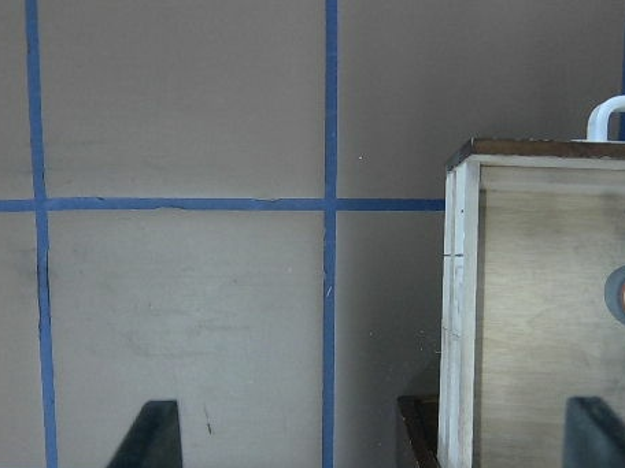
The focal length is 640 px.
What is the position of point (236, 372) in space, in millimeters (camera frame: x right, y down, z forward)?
(-65, 118, 544)

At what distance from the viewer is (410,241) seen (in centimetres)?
53.2

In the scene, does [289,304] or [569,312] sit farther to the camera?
[289,304]

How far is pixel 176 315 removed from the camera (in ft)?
1.774

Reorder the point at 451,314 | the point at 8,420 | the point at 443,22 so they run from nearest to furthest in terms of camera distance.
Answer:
the point at 451,314, the point at 443,22, the point at 8,420

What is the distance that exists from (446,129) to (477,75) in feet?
0.162

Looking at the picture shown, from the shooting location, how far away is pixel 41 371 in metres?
0.547

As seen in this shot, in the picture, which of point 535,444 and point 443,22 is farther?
point 443,22

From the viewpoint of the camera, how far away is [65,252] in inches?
21.17

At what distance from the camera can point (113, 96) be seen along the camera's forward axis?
1.726ft

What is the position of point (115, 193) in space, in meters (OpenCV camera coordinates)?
(-0.162, -0.033, 0.533)

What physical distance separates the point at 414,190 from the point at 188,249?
194 millimetres

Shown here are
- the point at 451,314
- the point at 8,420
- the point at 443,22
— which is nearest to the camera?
the point at 451,314

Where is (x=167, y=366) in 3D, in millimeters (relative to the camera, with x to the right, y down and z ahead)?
(-123, 113, 545)

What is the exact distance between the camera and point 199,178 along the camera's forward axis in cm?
53.1

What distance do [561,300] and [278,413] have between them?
257 millimetres

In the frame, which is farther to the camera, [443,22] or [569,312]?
[443,22]

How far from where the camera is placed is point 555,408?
0.413 metres

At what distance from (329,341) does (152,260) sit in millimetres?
163

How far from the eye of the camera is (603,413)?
0.421ft

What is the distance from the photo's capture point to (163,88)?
1.722ft

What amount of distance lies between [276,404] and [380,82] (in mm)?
283

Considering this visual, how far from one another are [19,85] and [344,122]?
0.265m
